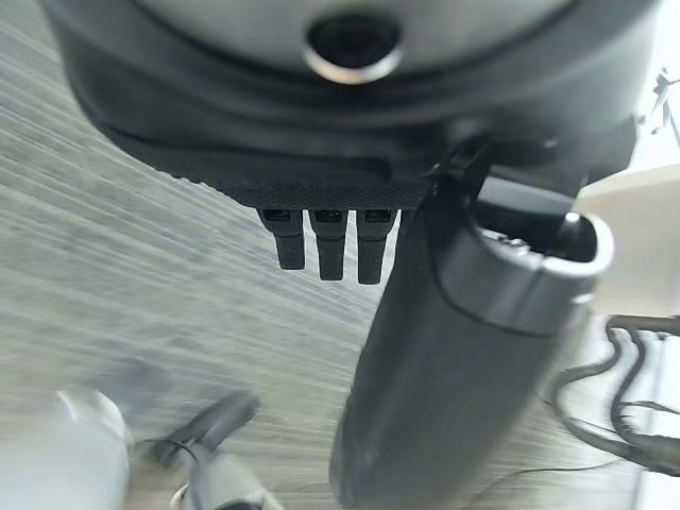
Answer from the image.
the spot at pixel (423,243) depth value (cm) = 6.9
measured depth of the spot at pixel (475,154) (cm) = 5.8
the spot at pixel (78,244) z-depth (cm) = 52.3
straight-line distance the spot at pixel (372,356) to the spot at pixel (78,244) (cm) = 63.8
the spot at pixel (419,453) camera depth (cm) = 8.4
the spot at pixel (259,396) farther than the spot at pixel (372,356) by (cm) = 61.7
